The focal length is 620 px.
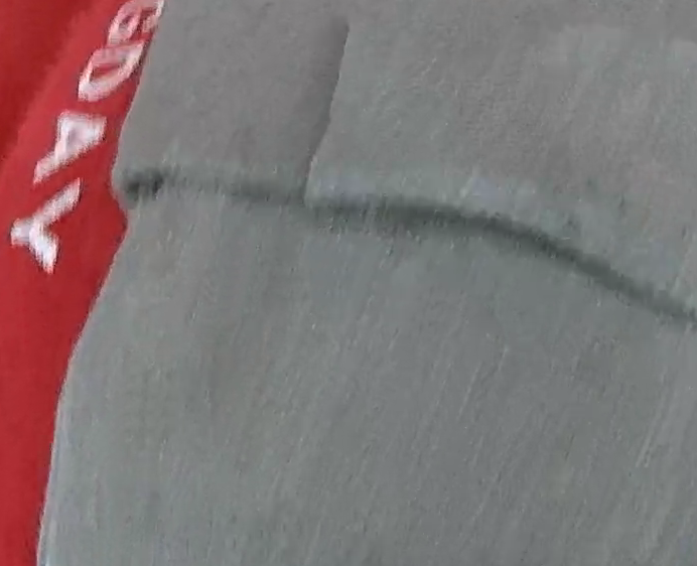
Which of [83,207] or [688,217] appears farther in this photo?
[83,207]

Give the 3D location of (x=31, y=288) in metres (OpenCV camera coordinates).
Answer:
(-0.118, -0.003, 0.212)

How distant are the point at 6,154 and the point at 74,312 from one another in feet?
0.359

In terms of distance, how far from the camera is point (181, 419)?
166mm

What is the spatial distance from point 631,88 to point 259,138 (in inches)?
4.73

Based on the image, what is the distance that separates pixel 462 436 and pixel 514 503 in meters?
0.022

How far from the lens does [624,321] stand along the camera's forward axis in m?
0.165

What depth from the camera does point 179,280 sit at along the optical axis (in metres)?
0.179

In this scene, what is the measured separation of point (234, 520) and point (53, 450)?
2.49 inches

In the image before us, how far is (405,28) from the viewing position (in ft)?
0.671

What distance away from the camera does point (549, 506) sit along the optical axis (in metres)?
0.148

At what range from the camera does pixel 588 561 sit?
140 mm

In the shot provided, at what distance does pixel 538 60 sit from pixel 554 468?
0.131 m

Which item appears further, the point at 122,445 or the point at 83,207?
the point at 83,207

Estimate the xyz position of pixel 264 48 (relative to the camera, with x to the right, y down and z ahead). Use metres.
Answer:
(-0.030, -0.083, 0.208)

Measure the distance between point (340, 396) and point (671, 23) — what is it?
0.642 feet

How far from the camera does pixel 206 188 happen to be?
188 millimetres

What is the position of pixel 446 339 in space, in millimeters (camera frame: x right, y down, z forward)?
(27, 15, 167)

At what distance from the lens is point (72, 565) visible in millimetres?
157

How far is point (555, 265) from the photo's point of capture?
17.3 cm
